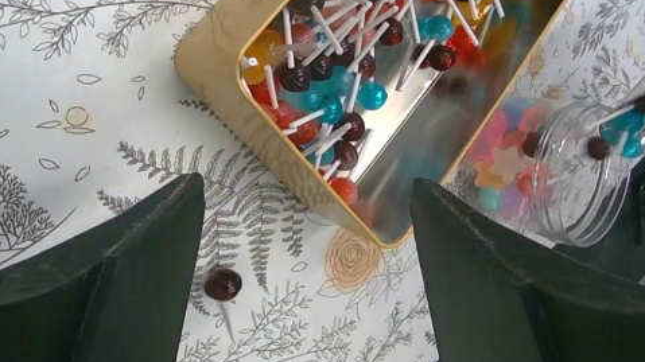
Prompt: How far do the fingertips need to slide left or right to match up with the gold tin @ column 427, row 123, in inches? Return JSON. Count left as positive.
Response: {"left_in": -2.4}

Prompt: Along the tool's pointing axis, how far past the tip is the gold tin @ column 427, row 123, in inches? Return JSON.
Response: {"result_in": 3.9}

